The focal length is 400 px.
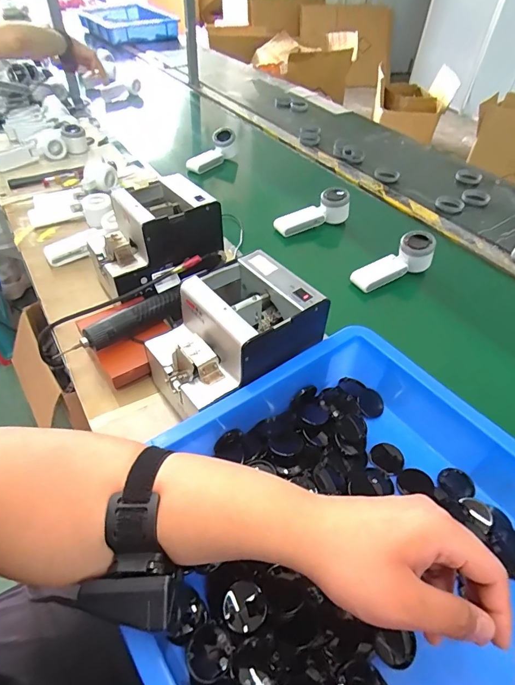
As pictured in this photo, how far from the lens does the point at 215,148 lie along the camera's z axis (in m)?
1.041

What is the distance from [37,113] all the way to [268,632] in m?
1.320

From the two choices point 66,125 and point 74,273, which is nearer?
point 74,273

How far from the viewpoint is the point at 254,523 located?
0.258 meters

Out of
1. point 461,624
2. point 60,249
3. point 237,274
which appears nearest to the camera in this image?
point 461,624

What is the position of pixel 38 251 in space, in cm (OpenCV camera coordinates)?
(-39.9, -16.6, 73.4)

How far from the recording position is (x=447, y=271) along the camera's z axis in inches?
29.65

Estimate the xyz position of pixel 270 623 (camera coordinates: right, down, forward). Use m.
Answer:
(0.011, 0.240, 0.342)

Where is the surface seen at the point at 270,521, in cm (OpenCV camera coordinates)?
(0.9, 11.5, 25.7)

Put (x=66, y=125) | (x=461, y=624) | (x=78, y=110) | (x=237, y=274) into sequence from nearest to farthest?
1. (x=461, y=624)
2. (x=237, y=274)
3. (x=66, y=125)
4. (x=78, y=110)

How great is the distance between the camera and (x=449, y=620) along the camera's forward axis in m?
0.230

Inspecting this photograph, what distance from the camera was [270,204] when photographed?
1251 millimetres

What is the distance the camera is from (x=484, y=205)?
93.4cm

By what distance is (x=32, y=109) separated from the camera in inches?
44.91

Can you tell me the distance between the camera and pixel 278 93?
138.4 centimetres

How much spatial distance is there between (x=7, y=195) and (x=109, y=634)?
2.891 feet

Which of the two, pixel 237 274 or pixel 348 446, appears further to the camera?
pixel 237 274

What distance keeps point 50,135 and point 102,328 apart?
812 millimetres

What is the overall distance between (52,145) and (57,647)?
3.289ft

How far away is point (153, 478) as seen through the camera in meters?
0.288

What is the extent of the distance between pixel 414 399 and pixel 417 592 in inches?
10.98

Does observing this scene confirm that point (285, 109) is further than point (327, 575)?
Yes

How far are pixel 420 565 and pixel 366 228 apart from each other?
0.765 m
